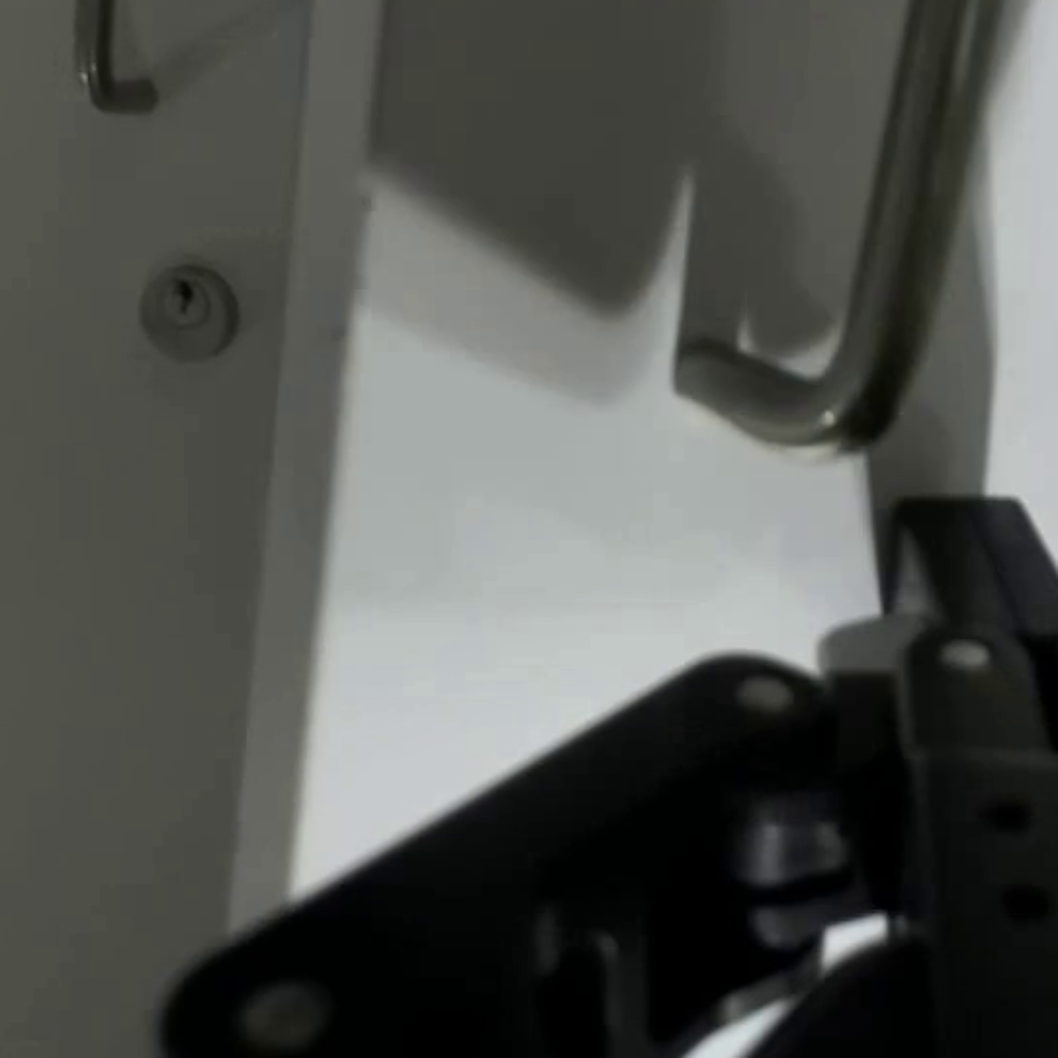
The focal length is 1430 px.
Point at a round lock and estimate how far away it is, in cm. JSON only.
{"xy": [188, 315], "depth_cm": 36.5}
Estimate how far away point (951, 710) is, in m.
0.118
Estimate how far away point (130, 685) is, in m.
0.396
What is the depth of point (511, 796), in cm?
10.6
